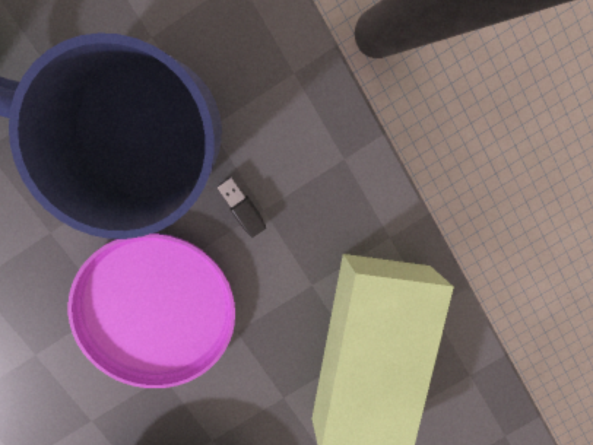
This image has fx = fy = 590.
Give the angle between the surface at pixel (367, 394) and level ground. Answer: 0 degrees.
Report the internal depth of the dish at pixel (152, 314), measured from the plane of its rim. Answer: 0.4 in.
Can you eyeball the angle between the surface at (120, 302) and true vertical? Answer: 90 degrees.
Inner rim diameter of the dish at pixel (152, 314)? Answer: 3.1 in.
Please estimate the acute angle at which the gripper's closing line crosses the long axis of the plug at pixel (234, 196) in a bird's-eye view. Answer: 56 degrees.
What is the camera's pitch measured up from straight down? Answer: 12 degrees.
